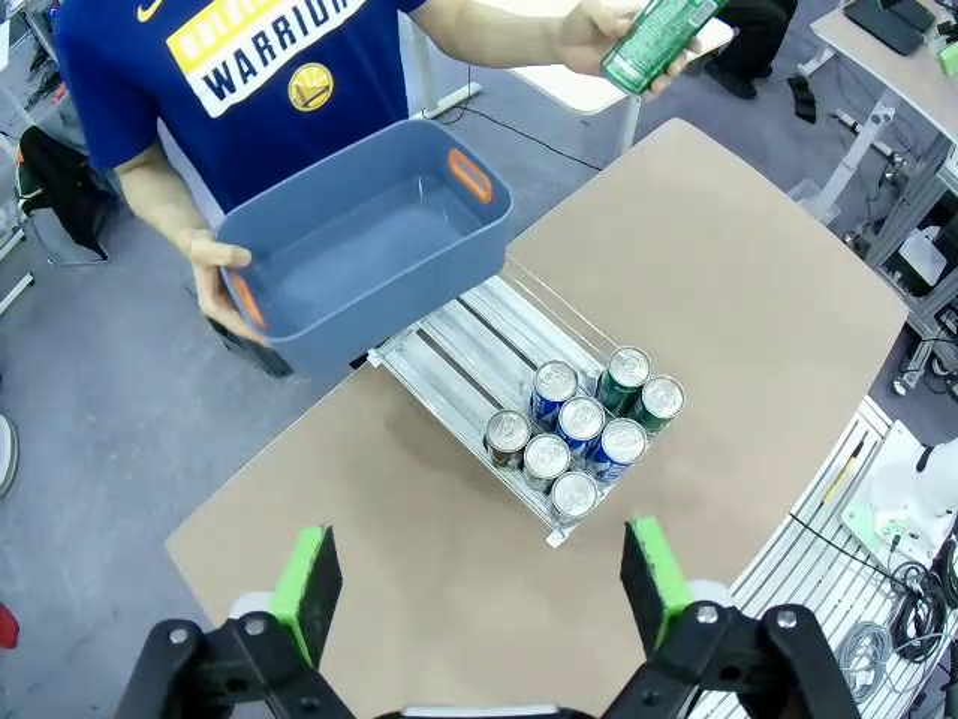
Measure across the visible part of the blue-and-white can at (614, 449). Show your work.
Real size ≈ 4.6 cm
Edges: (601, 436), (630, 465)
Size in the image = √((630 − 601)² + (465 − 436)²) = 41 px
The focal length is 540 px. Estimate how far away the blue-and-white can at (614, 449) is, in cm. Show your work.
Depth = focal length × real size ÷ size in the image = 540 × 4.6 ÷ 41 = 60.6 cm
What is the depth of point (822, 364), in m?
0.745
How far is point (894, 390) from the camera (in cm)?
160.0
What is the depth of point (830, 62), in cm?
235.7
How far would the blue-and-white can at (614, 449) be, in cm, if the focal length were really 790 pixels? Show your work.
Depth = focal length × real size ÷ size in the image = 790 × 4.6 ÷ 41 = 88.6 cm
